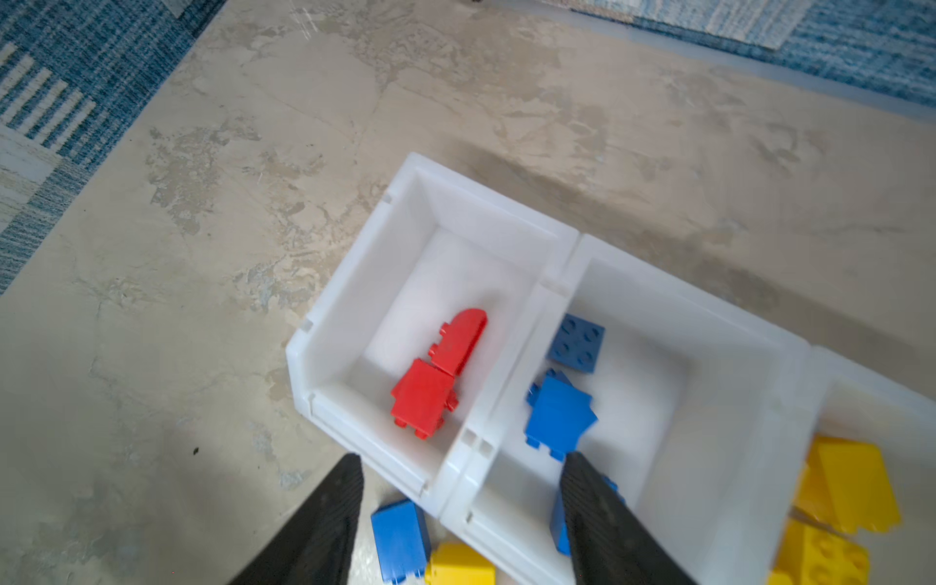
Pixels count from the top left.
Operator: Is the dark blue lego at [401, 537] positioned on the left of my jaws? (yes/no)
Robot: Yes
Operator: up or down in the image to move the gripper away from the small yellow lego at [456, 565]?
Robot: Up
